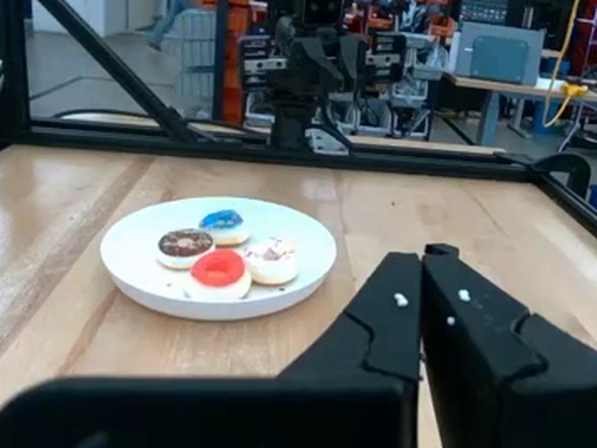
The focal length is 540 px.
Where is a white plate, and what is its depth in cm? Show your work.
Location: (151, 284)
Endpoints: (103, 259), (334, 259)
Apparent size = 334 − 103 = 231 px
Physical size ≈ 18.6 cm
Distance from the camera = focal length × physical size / apparent size = 540 × 18.6 / 231 = 43.5 cm
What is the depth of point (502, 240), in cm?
60.6
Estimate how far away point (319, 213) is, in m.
0.616
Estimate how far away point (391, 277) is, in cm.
8.9
